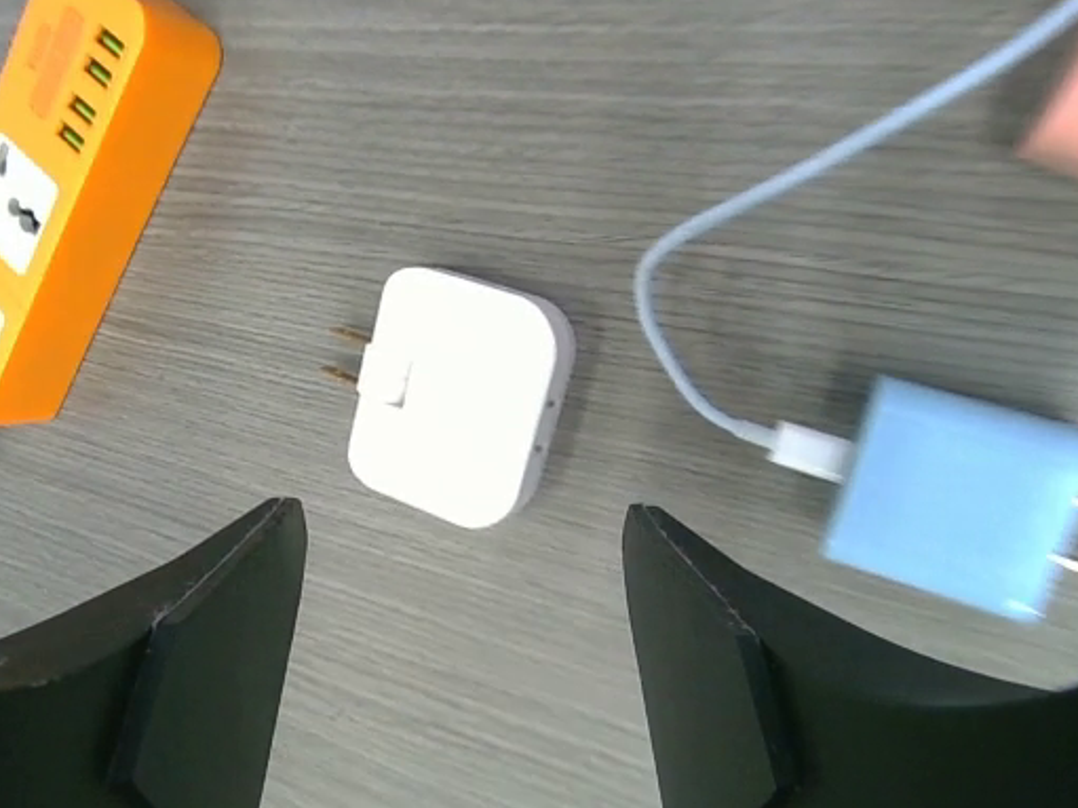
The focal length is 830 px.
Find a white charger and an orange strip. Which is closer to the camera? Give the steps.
White charger: at (456, 395), depth ≈ 22.2 cm
Orange strip: at (49, 186), depth ≈ 25.4 cm
Comparison: 22.2 < 25.4
Closer: white charger
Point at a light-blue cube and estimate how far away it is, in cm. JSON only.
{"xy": [969, 498], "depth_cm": 16.5}
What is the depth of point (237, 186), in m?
0.263
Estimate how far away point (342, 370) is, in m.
0.256
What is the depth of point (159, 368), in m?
0.286
